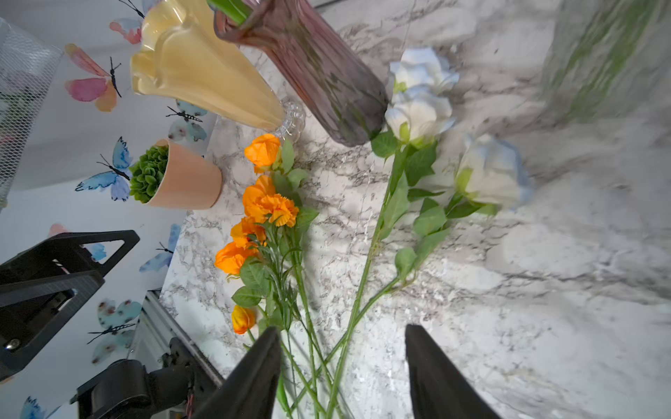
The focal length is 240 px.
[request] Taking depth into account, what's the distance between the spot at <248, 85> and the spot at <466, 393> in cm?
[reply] 39.0 cm
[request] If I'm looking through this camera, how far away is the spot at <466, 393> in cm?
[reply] 6.3 cm
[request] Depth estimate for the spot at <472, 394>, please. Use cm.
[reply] 6.3 cm
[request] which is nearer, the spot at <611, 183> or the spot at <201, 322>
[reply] the spot at <611, 183>
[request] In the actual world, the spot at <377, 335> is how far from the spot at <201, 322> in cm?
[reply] 39.7 cm
